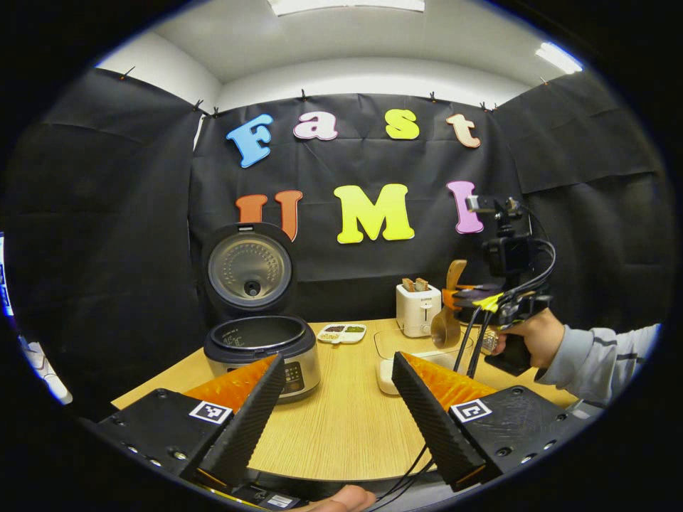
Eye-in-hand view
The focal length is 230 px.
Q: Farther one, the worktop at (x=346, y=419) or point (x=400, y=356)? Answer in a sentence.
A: I think the worktop at (x=346, y=419).
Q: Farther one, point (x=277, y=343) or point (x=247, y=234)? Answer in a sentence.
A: I think point (x=247, y=234).
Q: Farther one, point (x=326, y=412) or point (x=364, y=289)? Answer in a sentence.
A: I think point (x=364, y=289).
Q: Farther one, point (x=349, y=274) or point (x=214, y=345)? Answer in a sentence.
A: I think point (x=349, y=274).
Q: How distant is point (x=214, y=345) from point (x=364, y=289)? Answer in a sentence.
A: That's roughly 0.684 meters.
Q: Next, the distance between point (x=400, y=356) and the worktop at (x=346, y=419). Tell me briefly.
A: 0.289 meters or so.
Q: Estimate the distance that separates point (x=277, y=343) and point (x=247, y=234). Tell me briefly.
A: Best guess: 0.270 meters.
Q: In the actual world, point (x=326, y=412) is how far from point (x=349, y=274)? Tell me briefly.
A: Roughly 0.669 meters.
